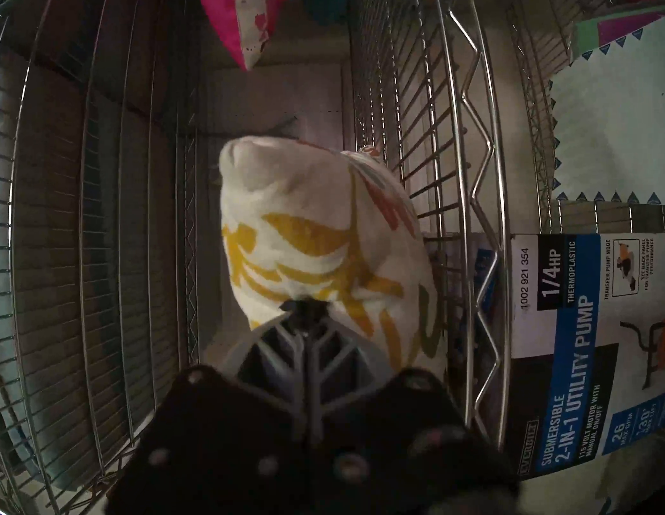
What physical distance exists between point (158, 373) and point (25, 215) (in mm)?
345

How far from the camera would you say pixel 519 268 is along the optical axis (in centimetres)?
21.6

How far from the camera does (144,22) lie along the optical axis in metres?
0.407

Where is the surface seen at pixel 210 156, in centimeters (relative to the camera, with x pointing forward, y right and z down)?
(72.6, -29.8, -24.7)

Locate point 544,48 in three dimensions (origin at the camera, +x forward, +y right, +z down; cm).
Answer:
(55.4, 44.8, -42.5)

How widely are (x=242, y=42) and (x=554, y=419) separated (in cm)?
52.0

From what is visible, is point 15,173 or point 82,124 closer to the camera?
point 15,173

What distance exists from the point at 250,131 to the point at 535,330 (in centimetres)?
72.4

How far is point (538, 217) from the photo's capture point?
670mm

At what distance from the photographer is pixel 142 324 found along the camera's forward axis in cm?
44.2

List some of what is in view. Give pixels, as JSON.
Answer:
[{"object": "cushion", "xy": [298, 227]}]

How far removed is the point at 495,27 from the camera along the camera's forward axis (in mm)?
648

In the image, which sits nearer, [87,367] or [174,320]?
[87,367]

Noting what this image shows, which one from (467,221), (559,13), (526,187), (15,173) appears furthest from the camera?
(526,187)

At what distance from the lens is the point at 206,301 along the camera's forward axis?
69.0 centimetres

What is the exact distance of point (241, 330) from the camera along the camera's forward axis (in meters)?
0.783

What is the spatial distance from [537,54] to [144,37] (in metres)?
0.770

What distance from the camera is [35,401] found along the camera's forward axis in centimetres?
23.5
